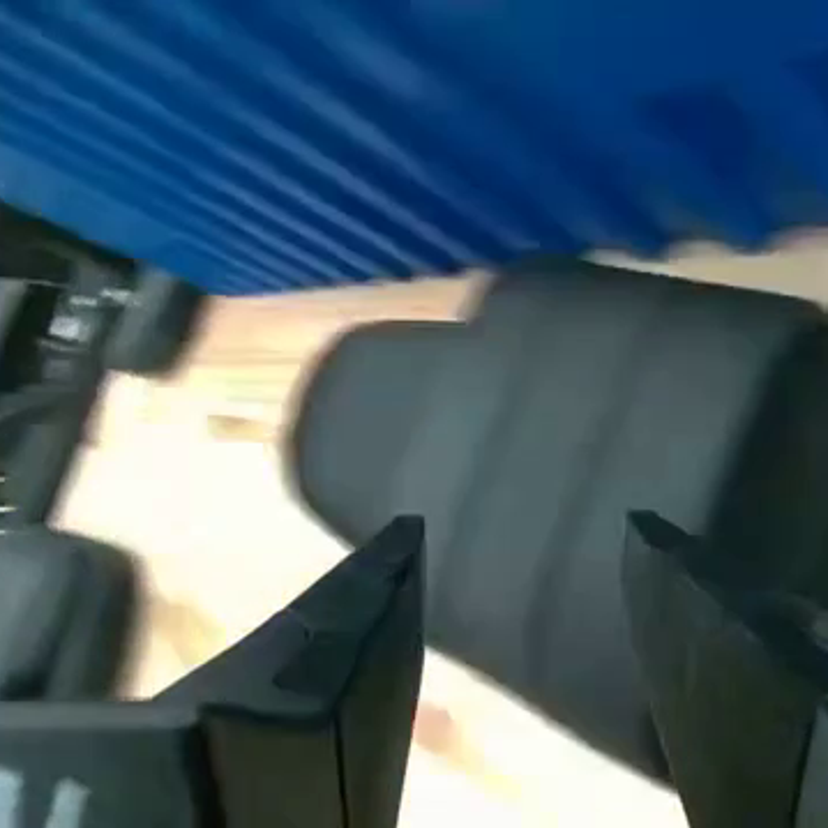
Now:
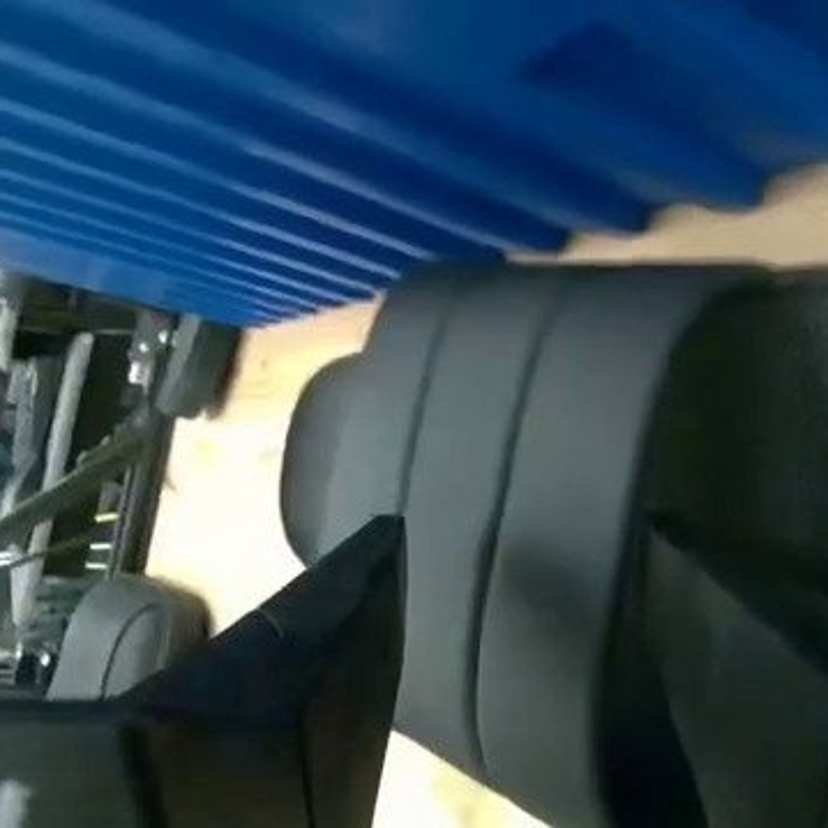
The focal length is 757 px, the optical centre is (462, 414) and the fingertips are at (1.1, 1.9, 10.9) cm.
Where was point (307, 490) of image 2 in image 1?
[329, 457]
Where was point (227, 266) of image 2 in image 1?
[237, 226]
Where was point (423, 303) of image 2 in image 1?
[522, 291]
